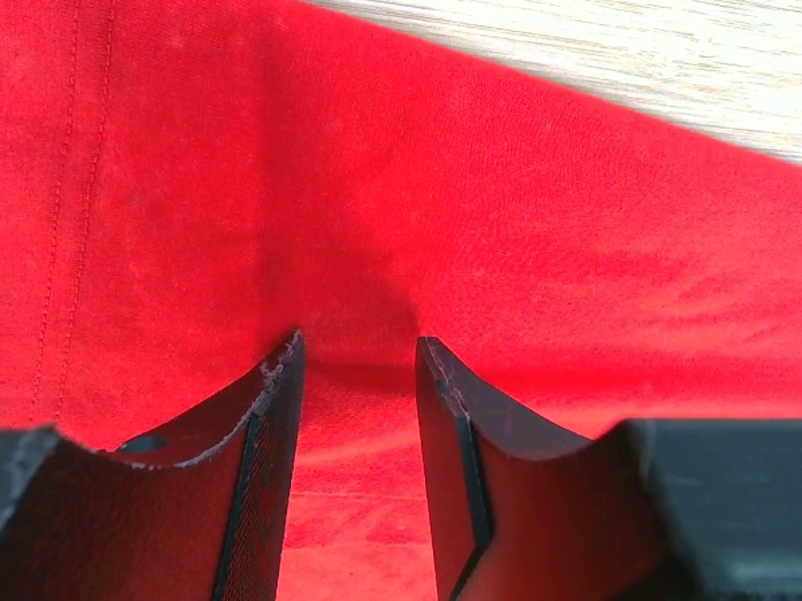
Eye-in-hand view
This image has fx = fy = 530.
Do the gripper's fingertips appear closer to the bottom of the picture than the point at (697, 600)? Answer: no
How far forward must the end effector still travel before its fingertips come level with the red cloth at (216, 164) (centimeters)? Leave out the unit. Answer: 2.2
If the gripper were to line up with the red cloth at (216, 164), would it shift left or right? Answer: left
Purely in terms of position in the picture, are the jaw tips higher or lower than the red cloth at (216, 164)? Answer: lower
